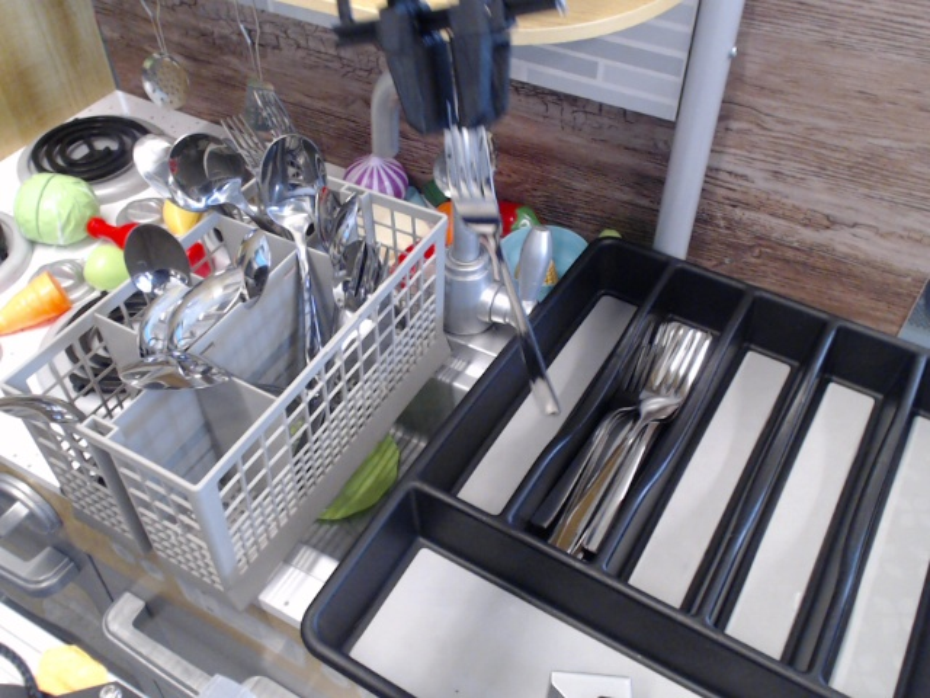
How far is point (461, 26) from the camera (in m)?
0.343
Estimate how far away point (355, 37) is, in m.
0.374
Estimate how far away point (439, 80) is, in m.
0.378
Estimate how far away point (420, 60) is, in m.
0.362
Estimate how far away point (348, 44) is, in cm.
37.6
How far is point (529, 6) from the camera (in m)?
0.339
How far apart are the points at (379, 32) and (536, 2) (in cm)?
7.0
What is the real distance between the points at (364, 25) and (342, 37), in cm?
1.2
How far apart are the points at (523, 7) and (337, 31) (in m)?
0.085
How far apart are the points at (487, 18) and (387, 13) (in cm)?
4.2
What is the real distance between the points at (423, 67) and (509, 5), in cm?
4.4
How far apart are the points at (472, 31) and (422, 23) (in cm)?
2.8
